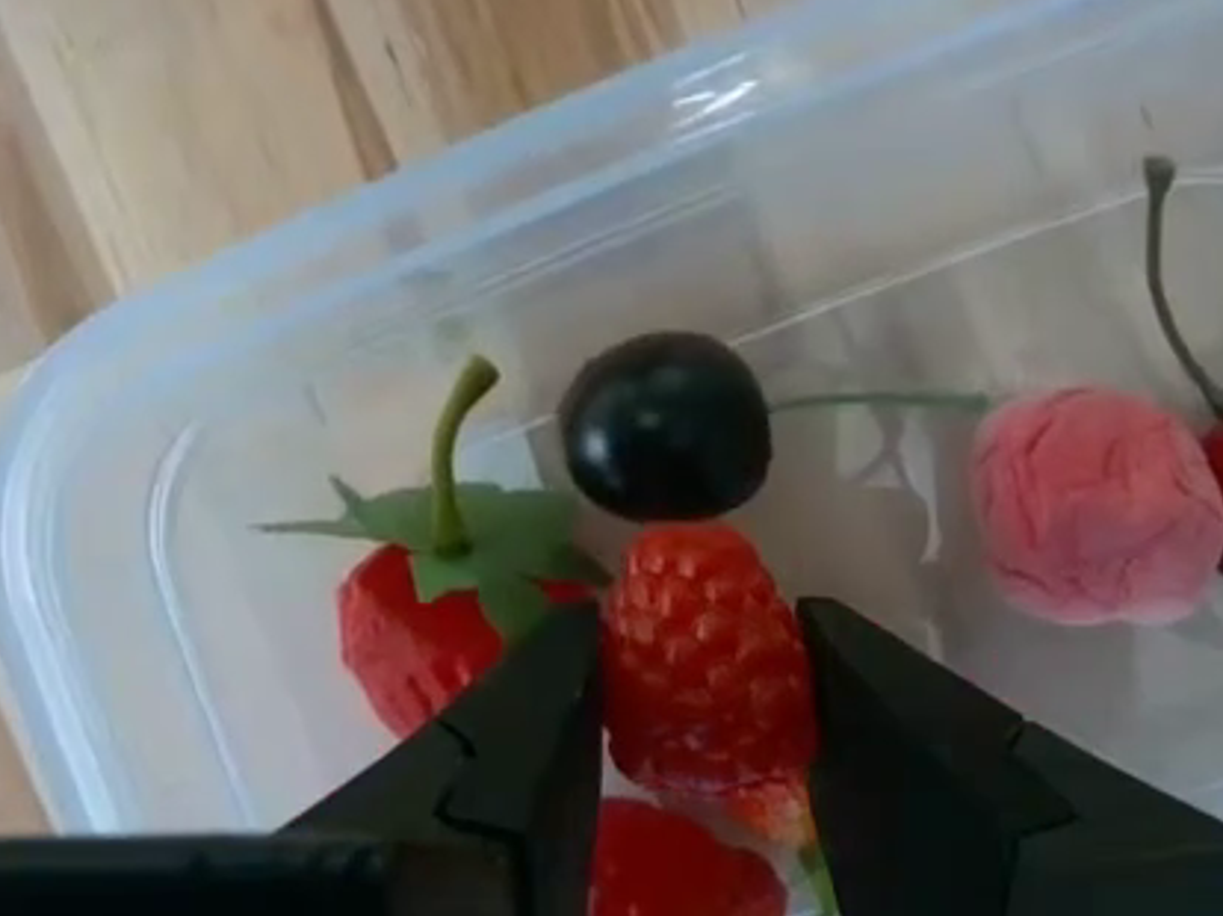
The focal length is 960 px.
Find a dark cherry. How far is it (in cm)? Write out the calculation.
Position in the image: (663, 403)
Edges: (563, 431), (766, 421)
Size in the image = √((766 − 563)² + (431 − 421)²) = 203 px
True size ≈ 2.6 cm
Depth = focal length × true size ÷ size in the image = 960 × 2.6 ÷ 203 = 12.3 cm
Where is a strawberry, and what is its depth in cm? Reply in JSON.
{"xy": [683, 890], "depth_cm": 12.0}
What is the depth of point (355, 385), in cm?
14.0
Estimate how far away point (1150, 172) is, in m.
0.13
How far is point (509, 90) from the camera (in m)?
0.14
